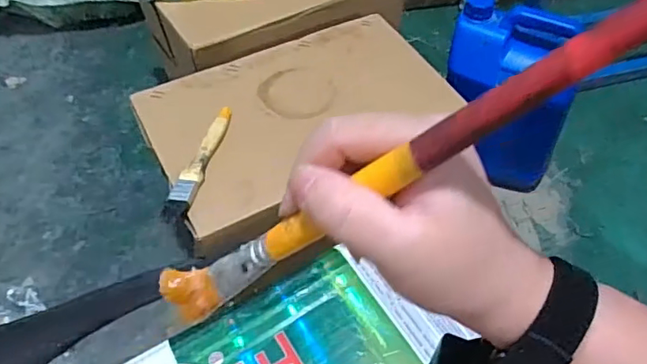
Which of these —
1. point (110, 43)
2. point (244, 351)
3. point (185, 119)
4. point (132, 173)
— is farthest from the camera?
point (110, 43)

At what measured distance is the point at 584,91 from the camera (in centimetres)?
95.7

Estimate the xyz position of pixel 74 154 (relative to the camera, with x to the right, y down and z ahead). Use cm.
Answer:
(-40.2, -4.6, 97.6)

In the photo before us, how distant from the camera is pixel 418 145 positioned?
0.190 m

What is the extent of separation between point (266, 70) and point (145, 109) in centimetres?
15.0

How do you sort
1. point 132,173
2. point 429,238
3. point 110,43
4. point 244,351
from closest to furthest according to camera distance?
point 429,238
point 244,351
point 132,173
point 110,43

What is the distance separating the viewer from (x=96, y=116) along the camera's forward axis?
40.38 inches

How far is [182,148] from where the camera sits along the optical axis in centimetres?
63.8

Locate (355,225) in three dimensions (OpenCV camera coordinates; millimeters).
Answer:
(13, 16, 195)

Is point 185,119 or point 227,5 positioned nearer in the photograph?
point 185,119

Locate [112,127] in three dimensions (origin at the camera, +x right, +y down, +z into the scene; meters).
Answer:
(-0.355, -0.094, 1.008)

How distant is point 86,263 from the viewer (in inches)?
33.37

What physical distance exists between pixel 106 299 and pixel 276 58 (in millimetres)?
505

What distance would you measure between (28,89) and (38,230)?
32.8 centimetres

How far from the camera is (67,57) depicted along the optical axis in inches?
44.52

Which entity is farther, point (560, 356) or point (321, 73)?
point (321, 73)

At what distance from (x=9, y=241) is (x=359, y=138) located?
83.0 cm

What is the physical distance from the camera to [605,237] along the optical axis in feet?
2.577

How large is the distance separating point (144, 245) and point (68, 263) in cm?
10.4

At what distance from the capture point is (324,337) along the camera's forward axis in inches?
19.48

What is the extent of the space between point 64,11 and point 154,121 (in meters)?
0.623

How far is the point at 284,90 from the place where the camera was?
2.250 ft

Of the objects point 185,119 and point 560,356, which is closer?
point 560,356
